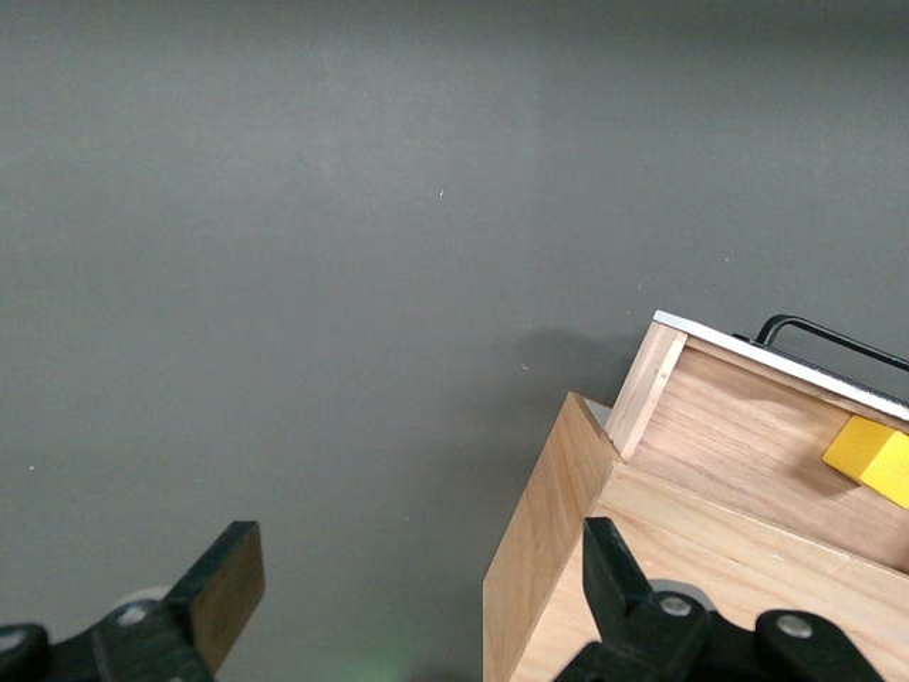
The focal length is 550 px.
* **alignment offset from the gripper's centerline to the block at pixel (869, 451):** right 33.1cm and down 4.2cm
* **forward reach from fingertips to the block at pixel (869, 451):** 26.0cm
